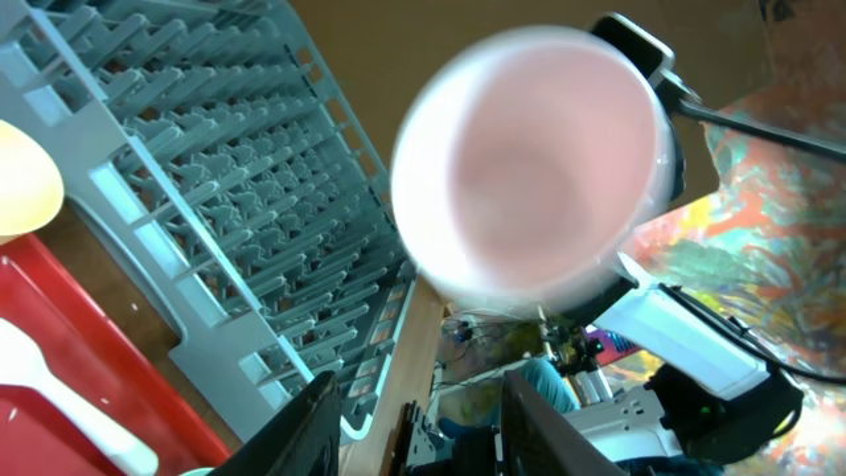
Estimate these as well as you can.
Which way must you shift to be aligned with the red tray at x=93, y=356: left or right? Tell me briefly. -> Confirmed: left.
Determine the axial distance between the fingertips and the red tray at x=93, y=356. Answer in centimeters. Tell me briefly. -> 17.2 cm in the pointing direction.
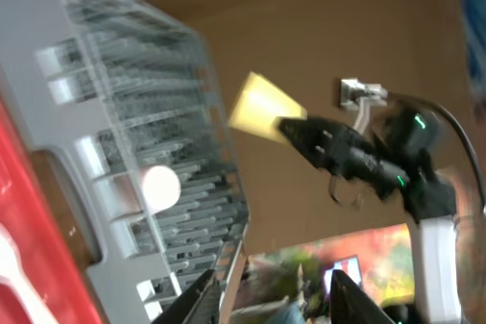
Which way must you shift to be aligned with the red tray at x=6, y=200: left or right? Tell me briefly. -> Confirmed: left.
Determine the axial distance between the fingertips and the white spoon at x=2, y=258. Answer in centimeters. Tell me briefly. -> 14.1 cm in the pointing direction.
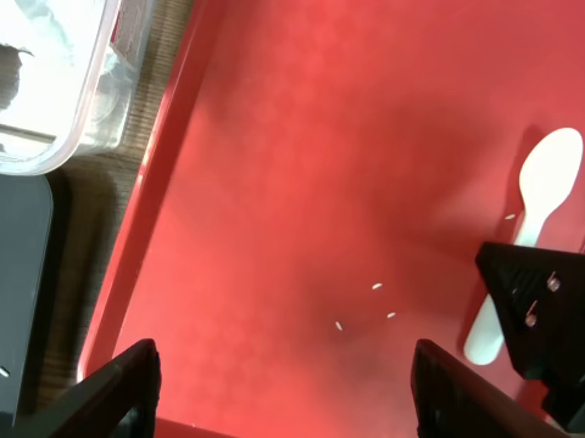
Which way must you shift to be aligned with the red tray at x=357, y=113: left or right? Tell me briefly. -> Confirmed: right.
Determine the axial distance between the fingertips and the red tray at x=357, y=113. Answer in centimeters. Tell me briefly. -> 16.9 cm in the pointing direction.
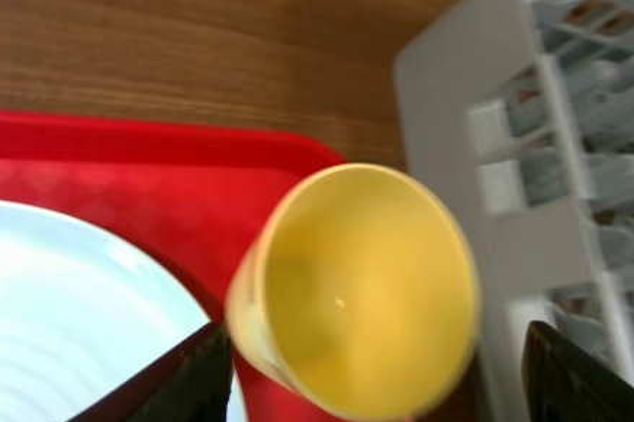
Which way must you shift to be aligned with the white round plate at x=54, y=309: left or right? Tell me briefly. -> Confirmed: left.
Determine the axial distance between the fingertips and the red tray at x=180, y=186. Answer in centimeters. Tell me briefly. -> 11.2 cm in the pointing direction.
